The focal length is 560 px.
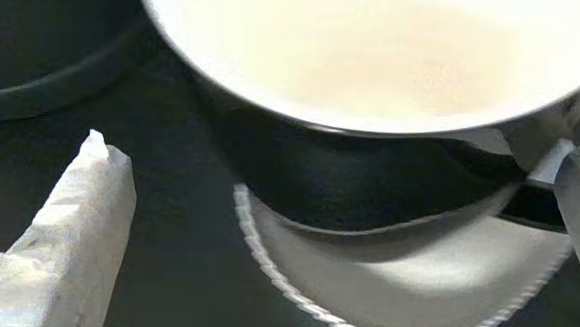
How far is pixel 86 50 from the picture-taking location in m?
0.19

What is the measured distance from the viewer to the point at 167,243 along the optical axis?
181 millimetres

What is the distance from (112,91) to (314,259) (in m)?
0.10

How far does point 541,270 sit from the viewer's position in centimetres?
16.1

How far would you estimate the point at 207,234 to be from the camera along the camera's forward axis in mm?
181

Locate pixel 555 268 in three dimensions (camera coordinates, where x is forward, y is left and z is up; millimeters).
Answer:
(163, -79, -31)

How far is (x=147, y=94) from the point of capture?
0.21 metres

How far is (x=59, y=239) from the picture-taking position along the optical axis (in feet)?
0.32

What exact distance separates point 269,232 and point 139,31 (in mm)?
86

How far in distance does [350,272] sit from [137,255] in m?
0.07

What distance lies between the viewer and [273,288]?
0.17 metres

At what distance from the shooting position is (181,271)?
0.579 feet

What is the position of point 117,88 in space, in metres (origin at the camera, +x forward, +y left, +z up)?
(0.210, 0.063, 0.027)

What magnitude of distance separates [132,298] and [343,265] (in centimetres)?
6.7
